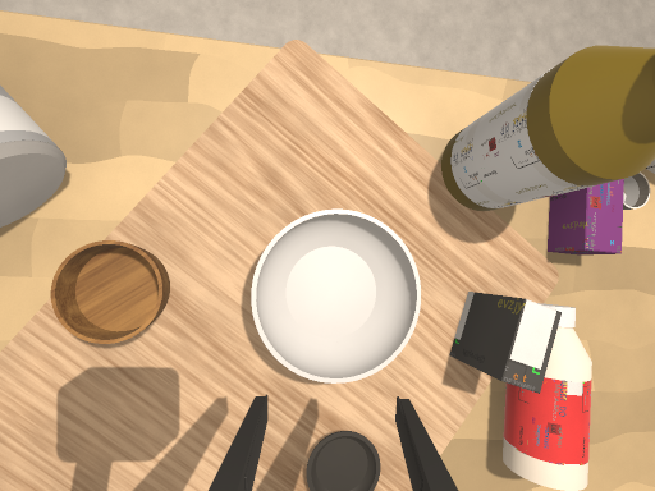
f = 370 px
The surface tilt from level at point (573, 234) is 90 deg.
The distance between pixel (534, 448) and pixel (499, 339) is 3.1 inches.
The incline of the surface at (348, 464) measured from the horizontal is 0 deg.
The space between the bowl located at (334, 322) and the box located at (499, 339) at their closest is 1.8 inches.
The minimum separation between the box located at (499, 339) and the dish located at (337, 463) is 3.2 inches.
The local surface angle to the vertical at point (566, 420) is 76 deg.
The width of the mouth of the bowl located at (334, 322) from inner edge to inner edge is 4.0 inches.
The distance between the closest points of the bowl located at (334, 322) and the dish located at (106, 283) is 2.0 inches.
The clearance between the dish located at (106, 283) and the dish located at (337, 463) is 5.2 inches.
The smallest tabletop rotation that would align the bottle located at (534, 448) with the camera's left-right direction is 85 deg.
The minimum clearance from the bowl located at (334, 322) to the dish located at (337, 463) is 1.7 inches.
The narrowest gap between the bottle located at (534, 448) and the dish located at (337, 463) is 3.4 inches.
